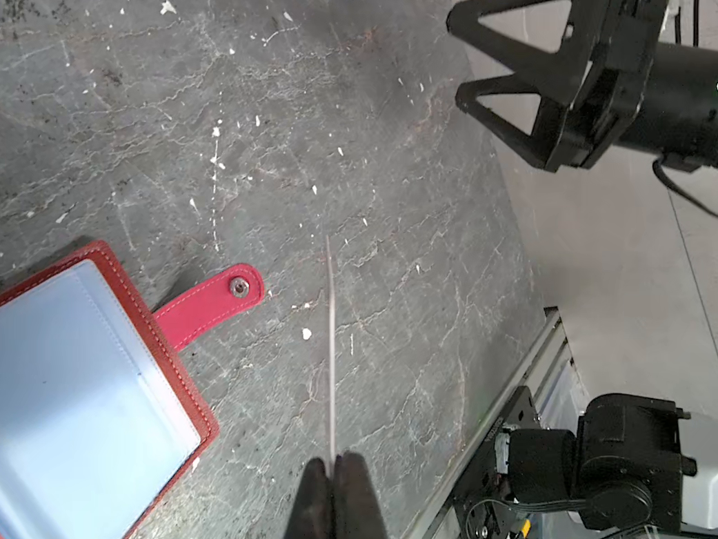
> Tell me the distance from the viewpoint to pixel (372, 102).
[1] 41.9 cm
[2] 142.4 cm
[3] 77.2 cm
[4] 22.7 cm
1
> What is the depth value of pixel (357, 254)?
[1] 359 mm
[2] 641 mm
1
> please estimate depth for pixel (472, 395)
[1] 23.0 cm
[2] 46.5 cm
2
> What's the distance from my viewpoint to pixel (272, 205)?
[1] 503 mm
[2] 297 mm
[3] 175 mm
2
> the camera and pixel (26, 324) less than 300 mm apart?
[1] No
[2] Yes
2
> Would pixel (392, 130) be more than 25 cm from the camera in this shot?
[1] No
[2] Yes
2
